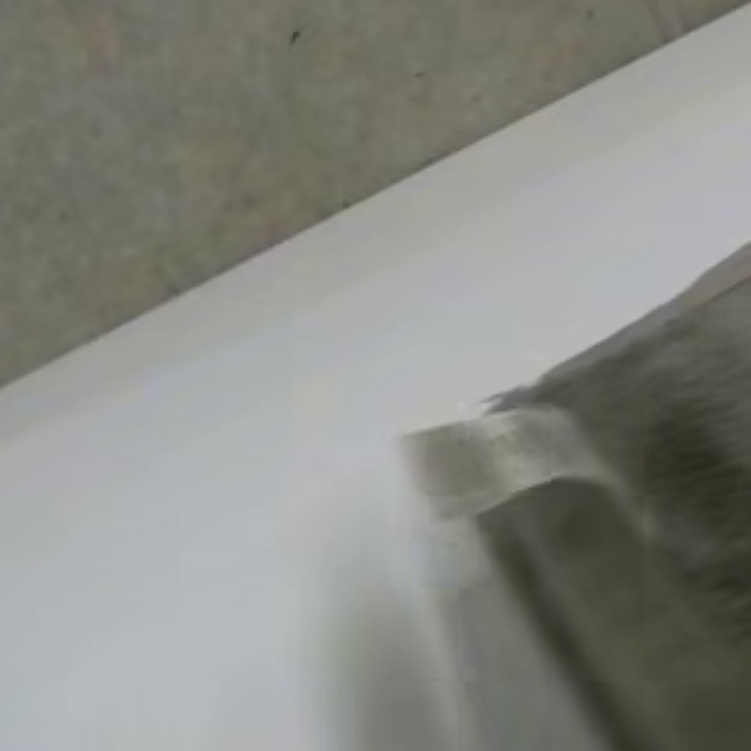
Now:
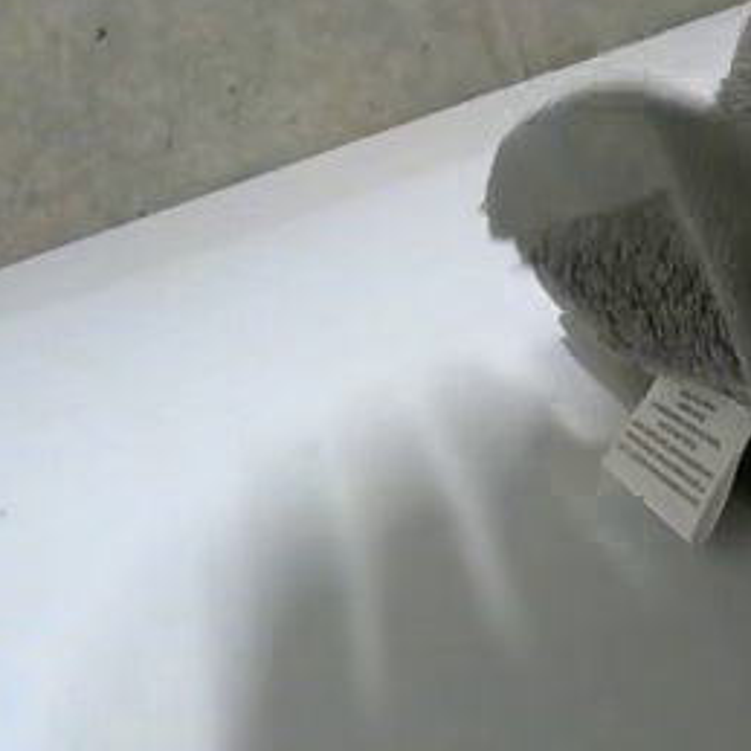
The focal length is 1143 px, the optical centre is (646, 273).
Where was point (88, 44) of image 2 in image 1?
[284, 48]
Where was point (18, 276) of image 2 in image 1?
[254, 275]
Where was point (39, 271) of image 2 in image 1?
[272, 268]
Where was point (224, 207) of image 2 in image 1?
[434, 187]
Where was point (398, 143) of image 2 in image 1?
[586, 108]
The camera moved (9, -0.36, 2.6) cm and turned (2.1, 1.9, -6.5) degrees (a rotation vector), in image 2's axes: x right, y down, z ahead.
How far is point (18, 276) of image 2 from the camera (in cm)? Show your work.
Same point in image 1: (254, 275)
Lens distortion: small
Corrected for the turn = (254, 275) rotated by (-2.1, -1.9, 6.5) degrees = (211, 270)
Shift in x = 211 - 18 = 193 px
Pixels from centre = 211 - 646 = -435 px
Depth = (focal length * move right - pixels from centre * move ahead) / shift = (1143 * 9 - (-435) * 2.6) / 193 = (10287 - (-1131)) / 193 = 11418 / 193 = 59.2 cm
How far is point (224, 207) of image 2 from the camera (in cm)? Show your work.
Same point in image 1: (434, 187)
Lens distortion: small
Corrected for the turn = (434, 187) rotated by (-2.1, -1.9, 6.5) degrees = (404, 203)
Shift in x = 404 - 224 = 180 px
Pixels from centre = 404 - 646 = -242 px
Depth = (focal length * move right - pixels from centre * move ahead) / shift = (1143 * 9 - (-242) * 2.6) / 180 = (10287 - (-629.2)) / 180 = 10916.2 / 180 = 60.6 cm
